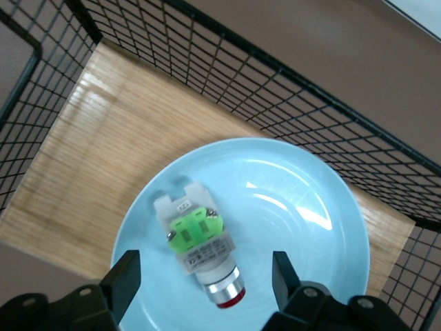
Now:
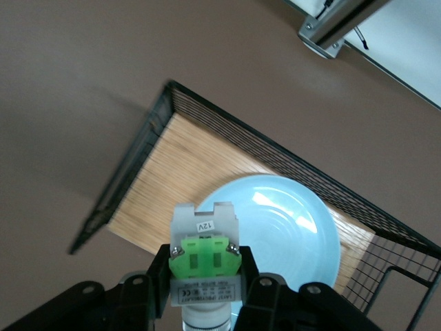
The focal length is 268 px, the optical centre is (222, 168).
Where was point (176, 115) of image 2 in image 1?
[101, 47]
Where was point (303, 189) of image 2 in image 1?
[310, 160]
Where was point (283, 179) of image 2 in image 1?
[278, 144]
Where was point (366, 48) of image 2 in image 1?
out of view
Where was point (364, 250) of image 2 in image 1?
[400, 249]
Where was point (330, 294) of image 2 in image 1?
on the gripper
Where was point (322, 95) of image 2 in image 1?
[323, 47]
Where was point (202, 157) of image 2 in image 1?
[148, 115]
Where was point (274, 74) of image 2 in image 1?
[260, 19]
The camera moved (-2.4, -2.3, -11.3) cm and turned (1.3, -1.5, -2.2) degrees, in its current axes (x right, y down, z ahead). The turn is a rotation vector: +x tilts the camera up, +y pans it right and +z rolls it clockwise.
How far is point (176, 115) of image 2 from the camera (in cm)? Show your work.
Match in image 1: (101, 47)
Lens distortion: small
With the camera's turn undone = (101, 47) rotated by (-1.3, 1.5, 2.2) degrees = (115, 51)
Shift in y = 51 - 115 = -64 px
Pixels from centre = 51 - 168 = -117 px
Depth = (focal length * move down - pixels from centre * move ahead) / shift = (268 * (-2.3) - (-117) * (-11.3)) / (-64) = (-616.4 - 1322.1) / (-64) = -1938.5 / (-64) = 30.3 cm
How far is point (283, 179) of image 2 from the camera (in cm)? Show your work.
Match in image 1: (278, 144)
Lens distortion: small
With the camera's turn undone = (278, 144) rotated by (-1.3, 1.5, 2.2) degrees = (286, 152)
Shift in y = 152 - 179 = -27 px
Pixels from centre = 152 - 168 = -16 px
Depth = (focal length * move down - pixels from centre * move ahead) / shift = (268 * (-2.3) - (-16) * (-11.3)) / (-27) = (-616.4 - 180.8) / (-27) = -797.2 / (-27) = 29.5 cm
